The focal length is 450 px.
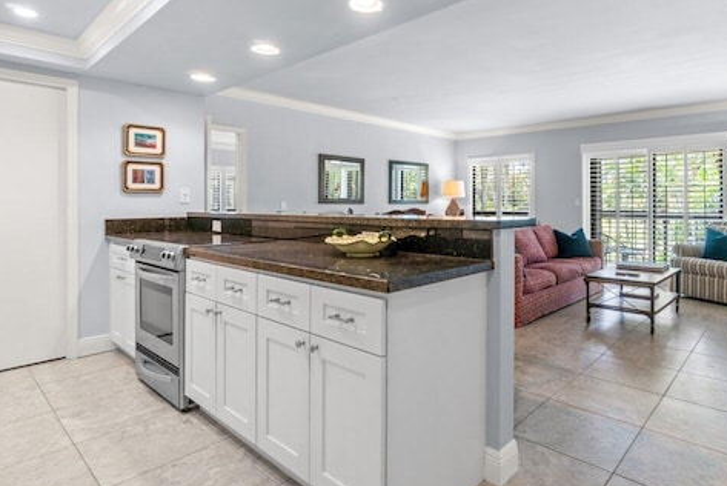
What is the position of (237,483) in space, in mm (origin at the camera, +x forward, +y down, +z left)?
(1994, 995, 513)

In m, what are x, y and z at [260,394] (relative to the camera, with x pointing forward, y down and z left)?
(1.99, 0.63, 0.42)

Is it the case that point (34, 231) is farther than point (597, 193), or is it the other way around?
point (597, 193)

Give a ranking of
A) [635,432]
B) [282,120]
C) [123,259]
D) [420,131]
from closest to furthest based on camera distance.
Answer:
[635,432] → [123,259] → [282,120] → [420,131]

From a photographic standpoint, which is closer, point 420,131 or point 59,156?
point 59,156

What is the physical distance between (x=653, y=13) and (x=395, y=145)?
15.3ft

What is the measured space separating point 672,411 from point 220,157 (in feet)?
27.1

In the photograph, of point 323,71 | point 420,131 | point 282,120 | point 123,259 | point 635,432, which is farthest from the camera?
point 420,131

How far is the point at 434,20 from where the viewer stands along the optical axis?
3.17m

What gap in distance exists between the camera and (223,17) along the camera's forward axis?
2424 mm

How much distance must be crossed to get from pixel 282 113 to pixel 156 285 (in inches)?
139

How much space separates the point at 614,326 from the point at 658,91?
296 centimetres

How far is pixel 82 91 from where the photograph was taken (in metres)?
3.59

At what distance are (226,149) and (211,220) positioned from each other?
5374 mm

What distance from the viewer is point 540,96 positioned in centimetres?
525

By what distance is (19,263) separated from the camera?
11.5ft

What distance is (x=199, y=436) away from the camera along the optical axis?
2.40m

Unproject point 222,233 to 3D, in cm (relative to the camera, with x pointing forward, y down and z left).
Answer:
(372, -9, 111)

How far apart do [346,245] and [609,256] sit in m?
6.16

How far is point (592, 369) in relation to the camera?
2987 millimetres

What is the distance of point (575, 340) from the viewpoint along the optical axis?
3.60 metres

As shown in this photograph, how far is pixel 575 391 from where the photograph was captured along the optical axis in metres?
2.68
